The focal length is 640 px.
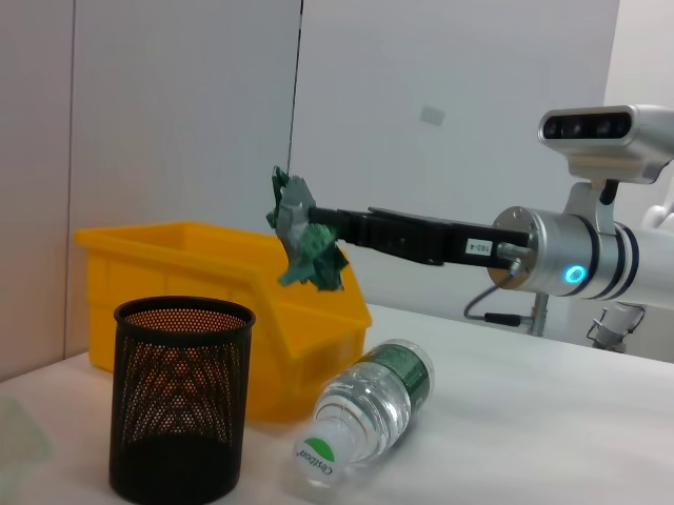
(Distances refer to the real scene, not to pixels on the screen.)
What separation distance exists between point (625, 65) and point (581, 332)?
38.54 inches

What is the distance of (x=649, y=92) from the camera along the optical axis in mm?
2315

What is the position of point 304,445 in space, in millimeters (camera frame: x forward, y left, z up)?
(383, 15, -113)

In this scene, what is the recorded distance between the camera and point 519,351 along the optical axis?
73.5 cm

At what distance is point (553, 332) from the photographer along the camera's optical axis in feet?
2.718

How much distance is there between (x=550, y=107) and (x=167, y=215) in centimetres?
47.3

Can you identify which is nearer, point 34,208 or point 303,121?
point 34,208

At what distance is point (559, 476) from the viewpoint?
45.4cm

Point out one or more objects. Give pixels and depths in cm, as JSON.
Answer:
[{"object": "bottle", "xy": [363, 421], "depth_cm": 40.9}]

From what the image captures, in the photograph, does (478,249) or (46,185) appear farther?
(46,185)

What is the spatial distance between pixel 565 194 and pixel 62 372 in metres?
0.600

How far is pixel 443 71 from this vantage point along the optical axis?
0.821 metres

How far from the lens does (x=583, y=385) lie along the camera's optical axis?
0.646 m

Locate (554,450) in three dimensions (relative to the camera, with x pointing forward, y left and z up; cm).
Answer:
(49.2, -17.0, -14.9)

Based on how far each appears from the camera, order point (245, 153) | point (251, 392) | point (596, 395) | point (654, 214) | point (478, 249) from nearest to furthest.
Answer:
1. point (478, 249)
2. point (251, 392)
3. point (596, 395)
4. point (245, 153)
5. point (654, 214)

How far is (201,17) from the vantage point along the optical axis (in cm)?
67.8

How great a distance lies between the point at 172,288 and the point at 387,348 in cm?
17.3

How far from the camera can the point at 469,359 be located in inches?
27.24
